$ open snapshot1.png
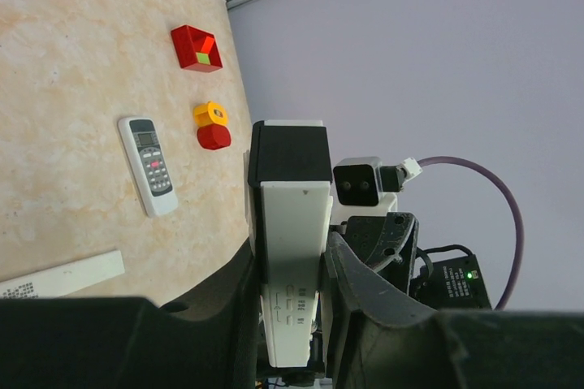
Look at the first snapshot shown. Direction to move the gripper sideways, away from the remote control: right.
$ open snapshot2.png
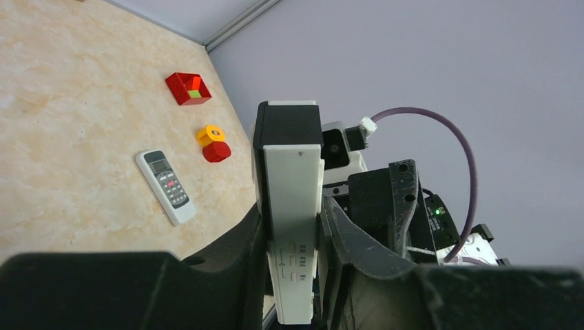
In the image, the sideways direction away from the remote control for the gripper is right.
